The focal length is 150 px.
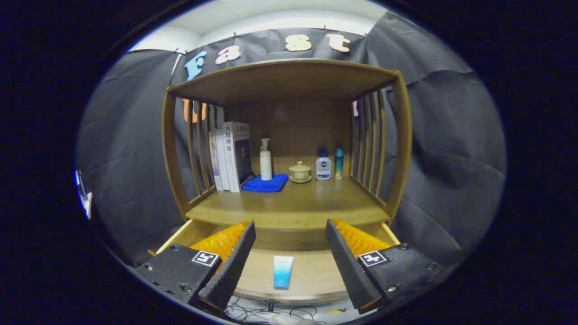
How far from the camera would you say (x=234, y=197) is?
435mm

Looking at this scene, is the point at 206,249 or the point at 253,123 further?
the point at 253,123

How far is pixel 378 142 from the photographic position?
368mm

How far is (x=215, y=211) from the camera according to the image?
1.107 ft

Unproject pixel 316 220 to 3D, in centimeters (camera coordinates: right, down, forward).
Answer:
(5.3, 14.5, 31.0)

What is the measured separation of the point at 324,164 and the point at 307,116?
0.231 metres

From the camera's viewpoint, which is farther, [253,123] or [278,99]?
[253,123]

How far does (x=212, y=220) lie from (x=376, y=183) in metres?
0.447

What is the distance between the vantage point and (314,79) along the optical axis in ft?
0.997

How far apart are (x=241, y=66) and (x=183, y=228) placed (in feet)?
1.487

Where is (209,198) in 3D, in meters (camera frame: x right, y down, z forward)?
(-0.274, 0.127, 0.407)

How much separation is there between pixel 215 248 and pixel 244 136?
19.98 inches

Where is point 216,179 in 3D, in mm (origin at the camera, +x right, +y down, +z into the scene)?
(-275, 61, 473)

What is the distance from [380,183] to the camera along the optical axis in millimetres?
349

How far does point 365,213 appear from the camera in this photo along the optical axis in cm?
31.2

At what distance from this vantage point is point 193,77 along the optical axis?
73.1 centimetres

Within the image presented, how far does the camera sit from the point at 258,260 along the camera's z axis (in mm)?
282

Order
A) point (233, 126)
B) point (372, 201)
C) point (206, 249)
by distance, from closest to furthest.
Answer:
point (206, 249), point (372, 201), point (233, 126)

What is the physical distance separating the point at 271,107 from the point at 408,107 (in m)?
0.496

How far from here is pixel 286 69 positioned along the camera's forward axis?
0.243 m

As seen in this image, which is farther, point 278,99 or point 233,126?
point 278,99

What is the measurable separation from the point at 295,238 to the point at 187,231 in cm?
31.3

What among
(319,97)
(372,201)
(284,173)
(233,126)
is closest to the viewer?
(372,201)
